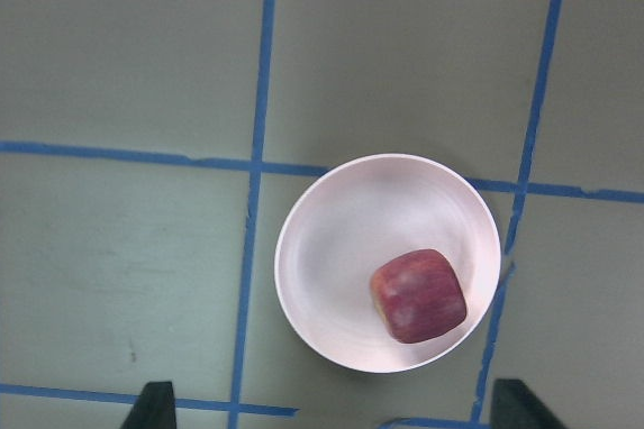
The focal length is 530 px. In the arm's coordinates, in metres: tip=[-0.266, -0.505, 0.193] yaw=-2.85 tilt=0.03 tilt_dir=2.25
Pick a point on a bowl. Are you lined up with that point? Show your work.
Bowl: pixel (382, 207)
Spot straight below the gripper: (311, 240)
Gap right in the picture: about 0.056 m
Gap up in the picture: about 0.025 m
Picture right, in the arm's axes = (cos(yaw), sin(yaw)) = (cos(-2.85), sin(-2.85)) = (-0.958, -0.287)
Picture up, in the arm's axes = (-sin(yaw), cos(yaw)) = (0.287, -0.958)
Move = gap right * picture right + gap up * picture up = 0.056 * (-0.958, -0.287) + 0.025 * (0.287, -0.958) = (-0.046, -0.040) m
Goal = tip + move = (-0.266, -0.505) + (-0.046, -0.040) = (-0.312, -0.545) m
Length of the move = sqrt((-0.046)^2 + (-0.040)^2) = 0.061 m
Lined up (within 0.02 m)? 0.061 >= 0.02, so no
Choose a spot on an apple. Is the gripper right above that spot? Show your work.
Apple: pixel (417, 297)
Spot straight below the gripper: (311, 240)
Gap right in the picture: about 0.078 m
Gap up in the picture: about -0.039 m
Picture right, in the arm's axes = (cos(yaw), sin(yaw)) = (cos(-2.85), sin(-2.85)) = (-0.958, -0.287)
Picture up, in the arm's axes = (-sin(yaw), cos(yaw)) = (0.287, -0.958)
Move = gap right * picture right + gap up * picture up = 0.078 * (-0.958, -0.287) + (-0.039) * (0.287, -0.958) = (-0.086, 0.015) m
Goal = tip + move = (-0.266, -0.505) + (-0.086, 0.015) = (-0.352, -0.490) m
Length of the move = sqrt((-0.086)^2 + 0.015^2) = 0.087 m
Lined up (within 0.02 m)? 0.087 >= 0.02, so no
